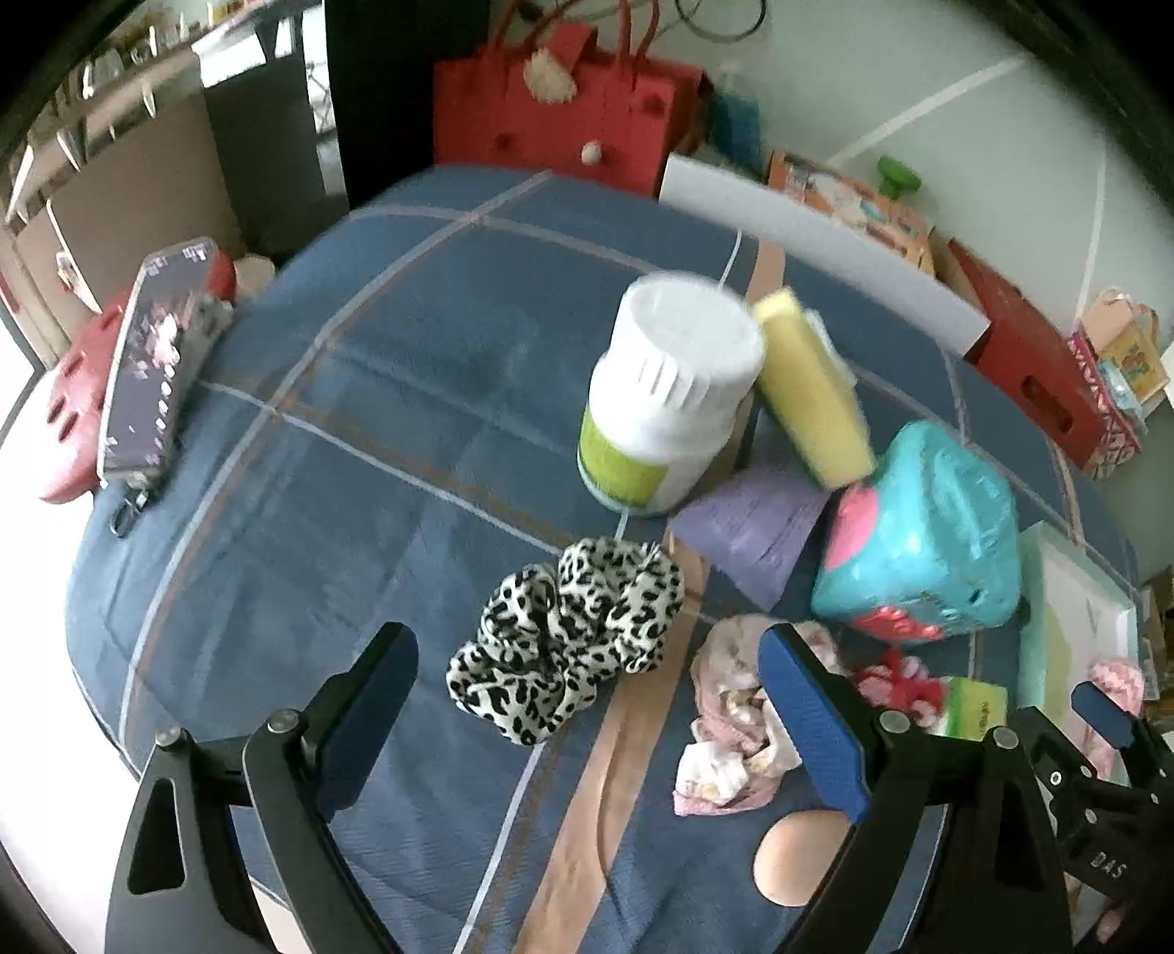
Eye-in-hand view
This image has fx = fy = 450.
[request] To put the blue plaid cloth at (382, 456) dead centre, is aiming the camera a bit more to the right the correct fix?
[reply] no
[request] To centre the blue plaid cloth at (382, 456) in the next shot, should the wrist yaw right or left?
[reply] left
